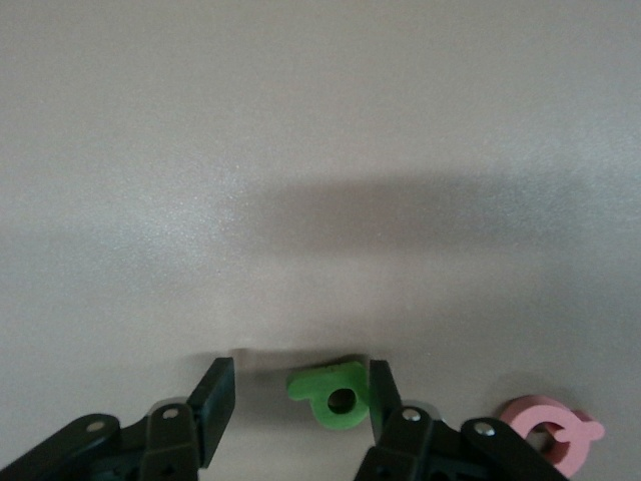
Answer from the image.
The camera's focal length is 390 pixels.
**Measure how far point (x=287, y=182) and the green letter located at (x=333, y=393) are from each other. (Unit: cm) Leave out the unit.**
8.9

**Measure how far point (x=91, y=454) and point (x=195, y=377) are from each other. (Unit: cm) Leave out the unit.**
6.6

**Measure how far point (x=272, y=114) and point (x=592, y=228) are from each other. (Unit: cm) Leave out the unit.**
13.6

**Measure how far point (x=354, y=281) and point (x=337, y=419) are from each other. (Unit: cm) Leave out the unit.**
5.6

